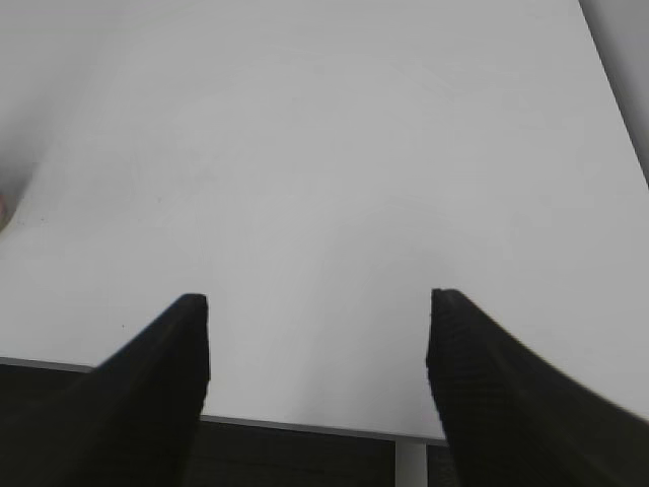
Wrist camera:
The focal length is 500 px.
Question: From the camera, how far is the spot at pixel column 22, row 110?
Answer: Its depth is about 45.4 centimeters.

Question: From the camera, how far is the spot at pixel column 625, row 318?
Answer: Its depth is about 37.1 centimeters.

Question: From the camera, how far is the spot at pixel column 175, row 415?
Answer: Its depth is about 9.6 centimeters.

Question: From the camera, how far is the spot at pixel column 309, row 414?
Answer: Its depth is about 32.1 centimeters.

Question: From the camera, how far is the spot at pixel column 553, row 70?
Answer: Its depth is about 52.2 centimeters.

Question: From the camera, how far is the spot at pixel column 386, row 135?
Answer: Its depth is about 46.0 centimeters.

